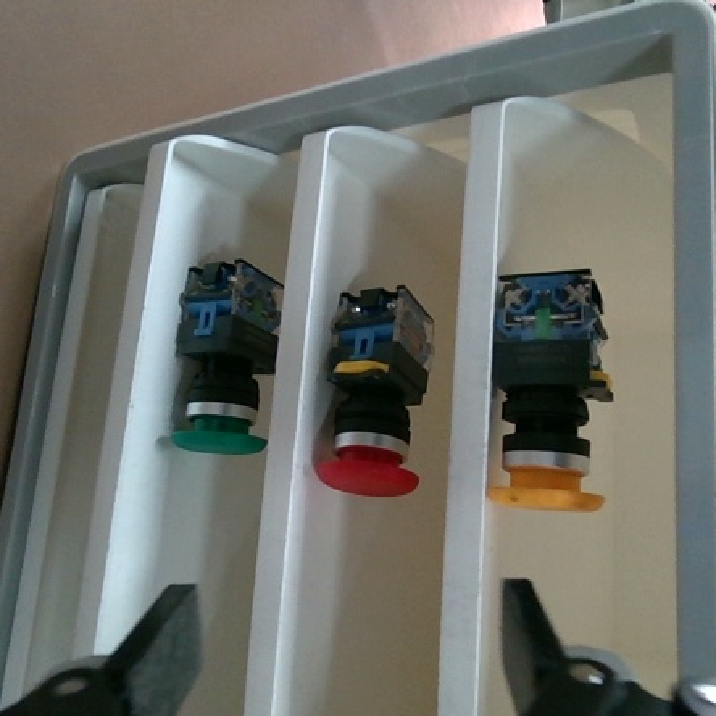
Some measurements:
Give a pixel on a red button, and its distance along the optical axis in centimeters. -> (373, 400), 23 cm
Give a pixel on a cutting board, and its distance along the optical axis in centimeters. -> no cutting board visible
